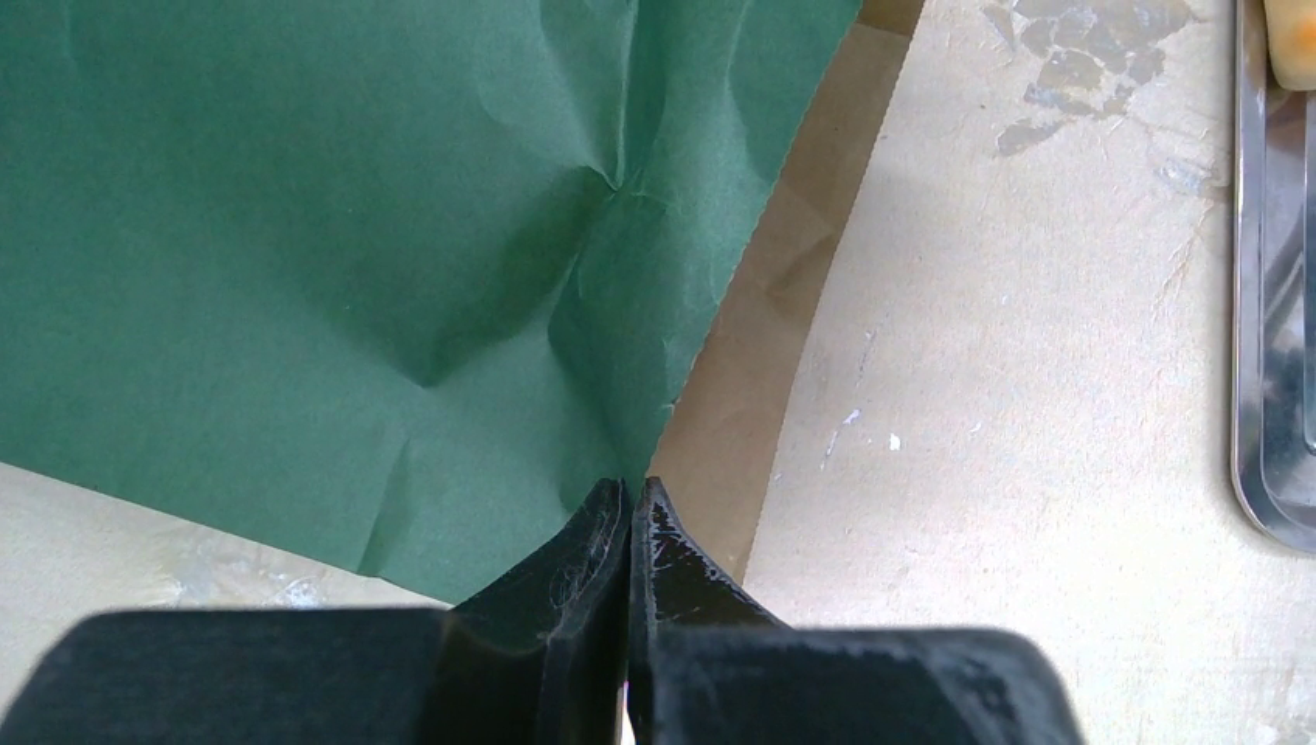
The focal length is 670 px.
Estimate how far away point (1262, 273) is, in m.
0.298
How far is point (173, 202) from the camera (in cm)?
25.3
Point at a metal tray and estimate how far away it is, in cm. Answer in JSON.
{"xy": [1276, 112], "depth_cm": 30.4}
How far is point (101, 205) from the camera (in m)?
0.253
